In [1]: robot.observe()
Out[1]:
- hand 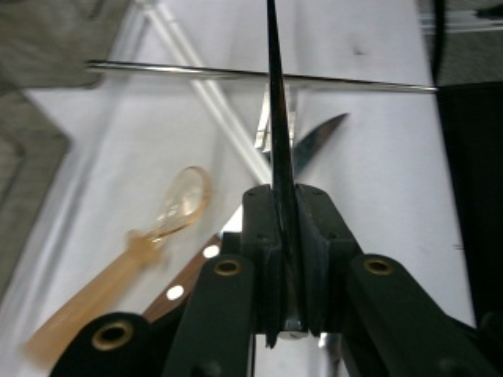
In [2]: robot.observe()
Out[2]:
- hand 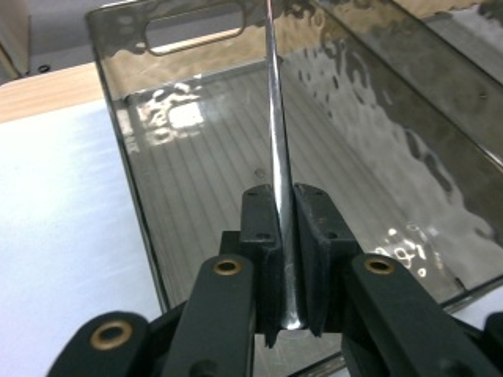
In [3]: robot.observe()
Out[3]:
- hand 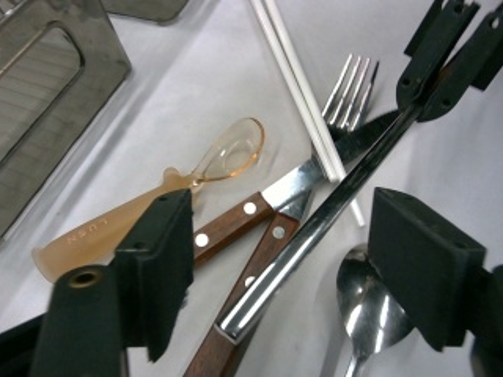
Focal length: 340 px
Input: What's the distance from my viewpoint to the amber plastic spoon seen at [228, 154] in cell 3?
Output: approx. 19.5 cm
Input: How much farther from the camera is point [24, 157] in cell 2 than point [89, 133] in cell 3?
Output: 4.8 cm
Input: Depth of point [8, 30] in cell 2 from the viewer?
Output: approx. 148.4 cm
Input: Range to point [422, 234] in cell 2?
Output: approx. 21.2 cm
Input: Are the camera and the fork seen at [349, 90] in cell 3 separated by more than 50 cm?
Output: no
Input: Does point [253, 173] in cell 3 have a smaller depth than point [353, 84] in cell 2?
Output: yes
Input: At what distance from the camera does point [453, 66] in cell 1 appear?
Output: approx. 96.9 cm
